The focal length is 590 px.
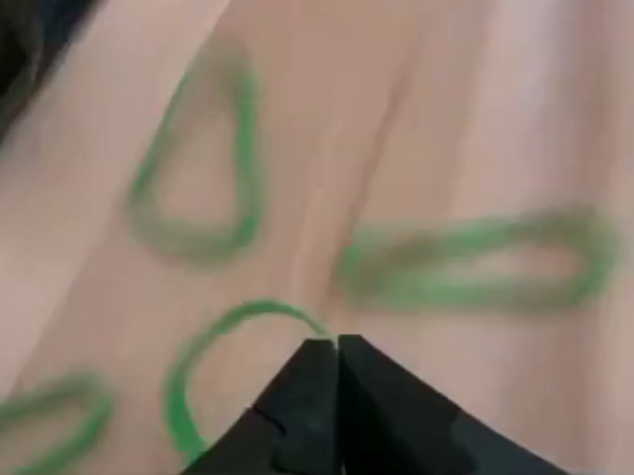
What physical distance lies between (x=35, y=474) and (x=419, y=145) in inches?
5.70

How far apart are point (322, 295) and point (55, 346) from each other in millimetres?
72

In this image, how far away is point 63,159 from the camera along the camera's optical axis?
0.178 m

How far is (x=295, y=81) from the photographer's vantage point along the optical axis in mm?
205

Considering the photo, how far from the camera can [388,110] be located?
0.202 meters

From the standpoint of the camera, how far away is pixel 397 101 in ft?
0.670

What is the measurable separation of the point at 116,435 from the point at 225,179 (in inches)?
3.16

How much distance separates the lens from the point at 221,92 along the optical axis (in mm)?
199

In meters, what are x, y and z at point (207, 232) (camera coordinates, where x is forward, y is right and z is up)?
(0.170, -0.032, 0.001)

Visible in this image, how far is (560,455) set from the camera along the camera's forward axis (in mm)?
149

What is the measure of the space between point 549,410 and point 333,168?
3.59 inches

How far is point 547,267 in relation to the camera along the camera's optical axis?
176 millimetres

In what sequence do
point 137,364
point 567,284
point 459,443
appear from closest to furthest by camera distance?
point 459,443, point 137,364, point 567,284

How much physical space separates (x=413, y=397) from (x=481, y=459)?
0.055 feet

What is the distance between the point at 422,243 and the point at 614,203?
0.213 feet

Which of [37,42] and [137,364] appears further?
[37,42]

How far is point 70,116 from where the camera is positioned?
18.7 centimetres

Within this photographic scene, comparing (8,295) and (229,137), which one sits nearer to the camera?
(8,295)

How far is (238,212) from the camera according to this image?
0.573 feet

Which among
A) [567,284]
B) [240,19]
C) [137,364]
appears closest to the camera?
[137,364]

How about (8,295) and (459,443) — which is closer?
(459,443)

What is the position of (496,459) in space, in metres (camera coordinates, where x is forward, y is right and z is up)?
(0.062, 0.018, -0.023)

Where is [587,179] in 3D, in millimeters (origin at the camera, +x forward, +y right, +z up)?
(195, 86, 18)
